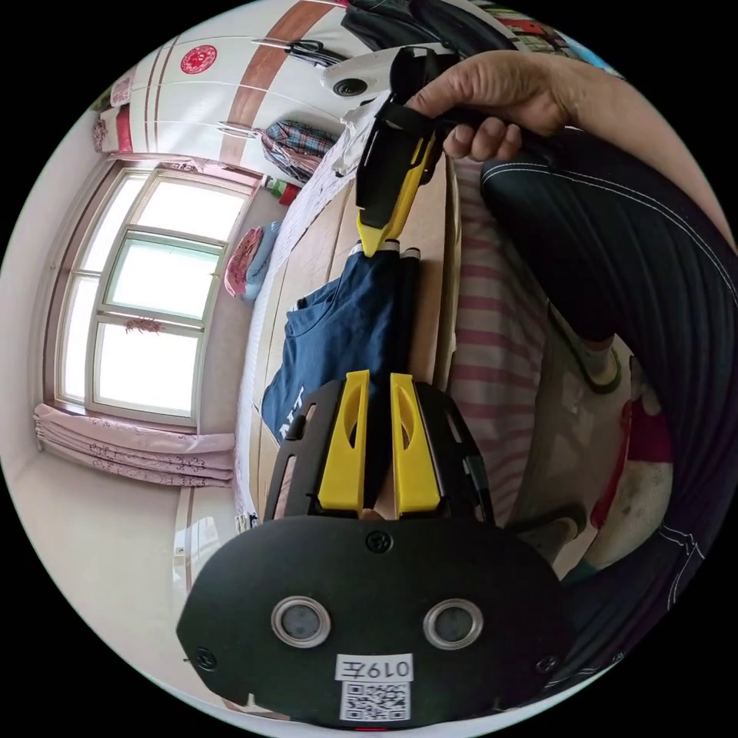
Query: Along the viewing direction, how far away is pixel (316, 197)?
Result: approx. 0.88 m
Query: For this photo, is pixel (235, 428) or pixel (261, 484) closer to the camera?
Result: pixel (261, 484)
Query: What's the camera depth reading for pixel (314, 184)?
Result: approx. 1.00 m
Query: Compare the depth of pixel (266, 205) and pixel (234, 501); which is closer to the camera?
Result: pixel (234, 501)
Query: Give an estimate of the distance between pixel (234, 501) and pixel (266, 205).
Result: approx. 3.72 m
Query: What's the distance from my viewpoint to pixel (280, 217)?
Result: approx. 2.36 m
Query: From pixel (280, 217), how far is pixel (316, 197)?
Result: approx. 2.17 m
